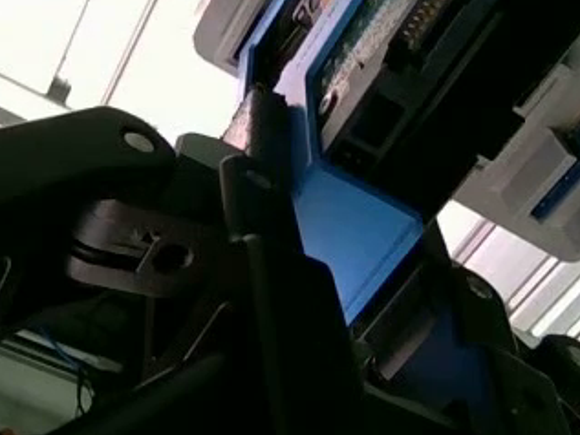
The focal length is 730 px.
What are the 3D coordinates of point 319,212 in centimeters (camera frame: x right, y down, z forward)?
(0.5, -0.1, 13.0)

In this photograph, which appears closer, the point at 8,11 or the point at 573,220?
the point at 8,11

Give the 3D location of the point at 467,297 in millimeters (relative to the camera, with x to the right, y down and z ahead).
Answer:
(29, 13, 120)

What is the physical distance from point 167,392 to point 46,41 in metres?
0.253

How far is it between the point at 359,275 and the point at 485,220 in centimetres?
21.7

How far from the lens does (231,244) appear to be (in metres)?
0.099

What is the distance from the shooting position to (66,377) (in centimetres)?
130.9

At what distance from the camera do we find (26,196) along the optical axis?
0.293 ft

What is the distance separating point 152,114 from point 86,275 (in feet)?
0.710

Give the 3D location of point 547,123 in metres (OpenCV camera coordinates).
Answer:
(0.108, -0.039, 0.304)

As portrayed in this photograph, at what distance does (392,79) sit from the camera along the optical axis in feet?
0.401

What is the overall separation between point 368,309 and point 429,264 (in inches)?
0.62

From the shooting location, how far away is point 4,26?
11.56 inches

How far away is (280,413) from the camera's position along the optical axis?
72 millimetres

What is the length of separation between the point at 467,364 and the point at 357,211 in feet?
0.119

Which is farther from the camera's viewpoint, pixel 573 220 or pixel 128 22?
pixel 573 220

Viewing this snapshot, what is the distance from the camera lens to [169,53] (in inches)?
11.80

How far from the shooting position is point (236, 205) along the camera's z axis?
0.345ft

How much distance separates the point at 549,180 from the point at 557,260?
0.071 m

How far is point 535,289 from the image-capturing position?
1.181 feet
